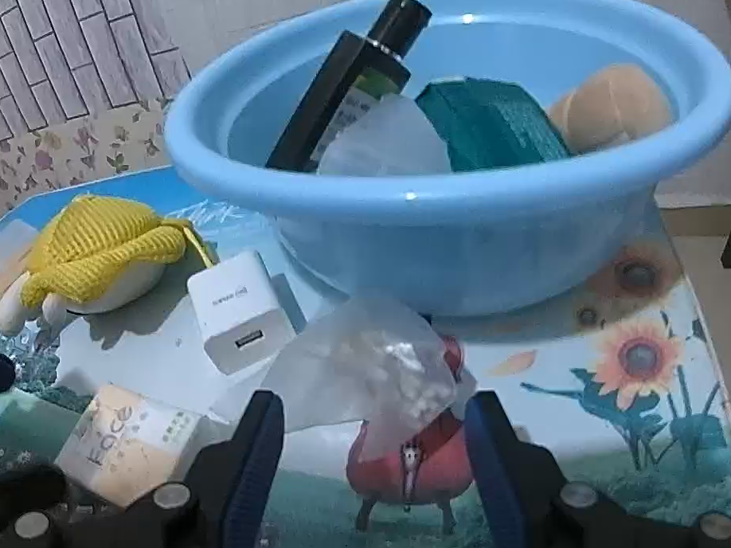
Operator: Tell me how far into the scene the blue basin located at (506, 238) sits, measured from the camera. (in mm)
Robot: About 147 millimetres from the camera.
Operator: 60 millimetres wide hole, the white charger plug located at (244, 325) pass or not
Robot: yes
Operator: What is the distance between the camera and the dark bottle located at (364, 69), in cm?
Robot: I'd say 22.0 centimetres.
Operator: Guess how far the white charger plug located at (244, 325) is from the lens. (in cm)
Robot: 19.6 centimetres or so.
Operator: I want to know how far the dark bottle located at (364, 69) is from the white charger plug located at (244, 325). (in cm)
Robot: roughly 13.1 centimetres
